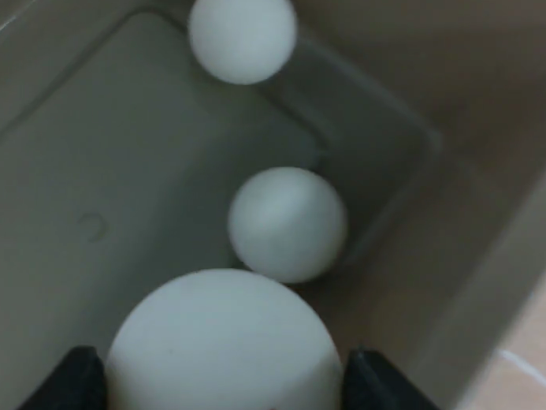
Comparing the spot at (251, 296) with the spot at (291, 3), the object at greater depth is the spot at (291, 3).
By my estimate, the spot at (100, 172) is 10.6 inches from the camera.
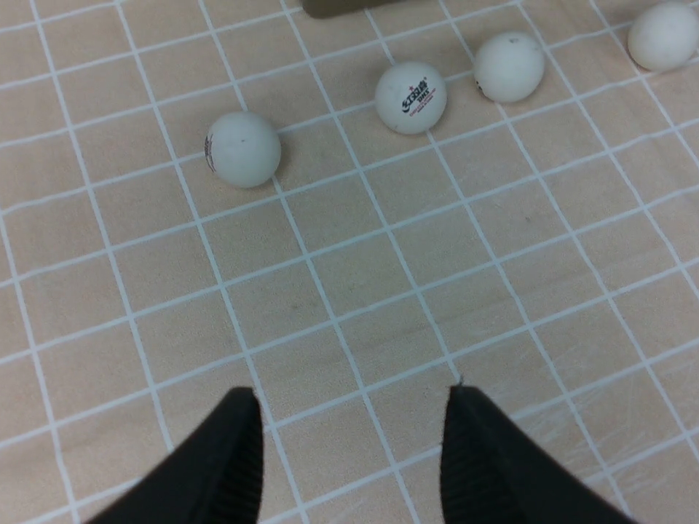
By my estimate, the spot at (263, 248) is 13.9 inches from the camera.
